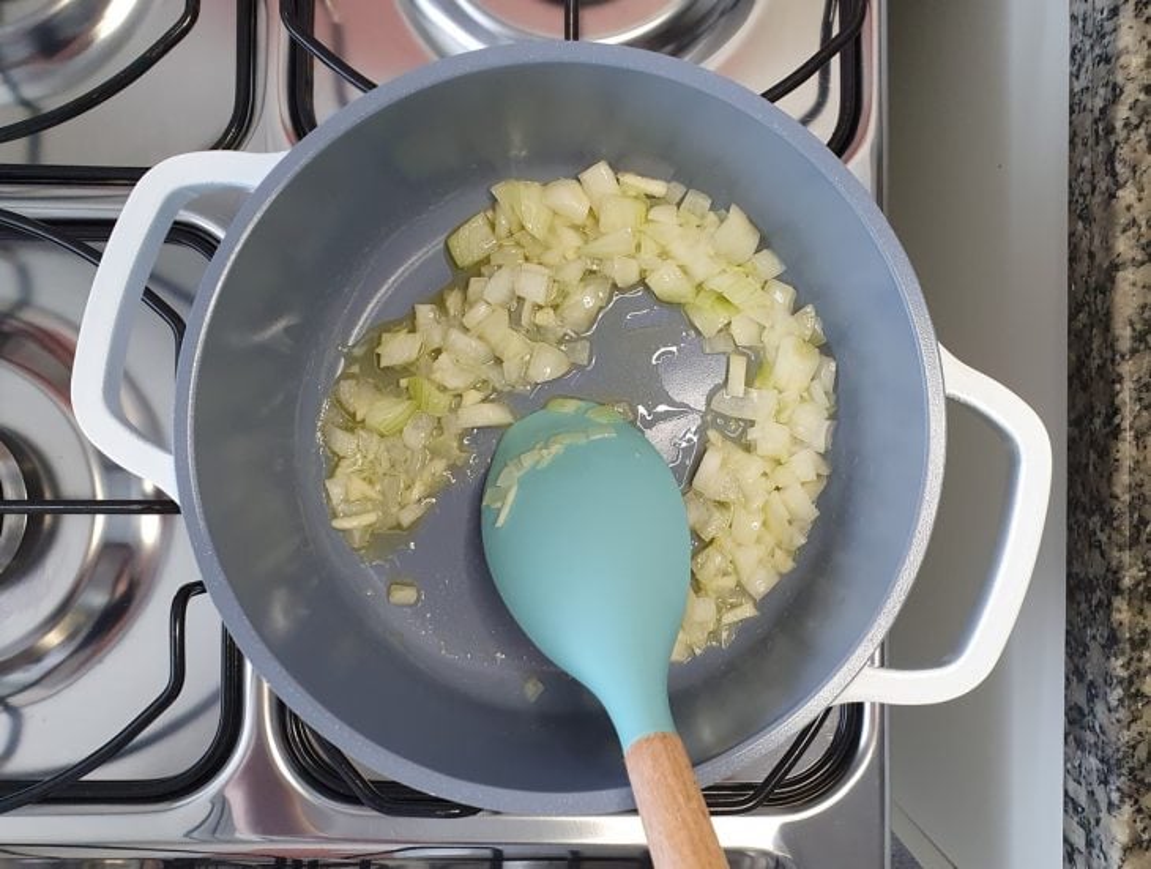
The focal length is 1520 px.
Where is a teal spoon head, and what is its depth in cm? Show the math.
Pixel: (592, 554)
Endpoints: (551, 406), (645, 734)
Apparent span = sqrt((645 - 551)^2 + (734 - 406)^2) = 341 px
Real span: about 11.6 cm
Distance from the camera = focal length * real span / apparent span = 1520 * 11.6 / 341 = 51.7 cm
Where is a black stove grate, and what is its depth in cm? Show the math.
Pixel: (716, 797)
Endpoints: (300, 773), (849, 768)
Apparent span = sqrt((849 - 300)^2 + (773 - 768)^2) = 549 px
Real span: about 18.6 cm
Distance from the camera = focal length * real span / apparent span = 1520 * 18.6 / 549 = 51.5 cm
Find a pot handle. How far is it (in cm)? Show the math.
Pixel: (1006, 559)
Endpoints: (937, 701), (1022, 401)
Apparent span = sqrt((1022 - 937)^2 + (701 - 401)^2) = 312 px
Real span: about 9.5 cm
Distance from the camera = focal length * real span / apparent span = 1520 * 9.5 / 312 = 46.3 cm
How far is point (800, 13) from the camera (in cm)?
52.8
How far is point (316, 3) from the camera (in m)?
0.53
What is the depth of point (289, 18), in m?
0.51
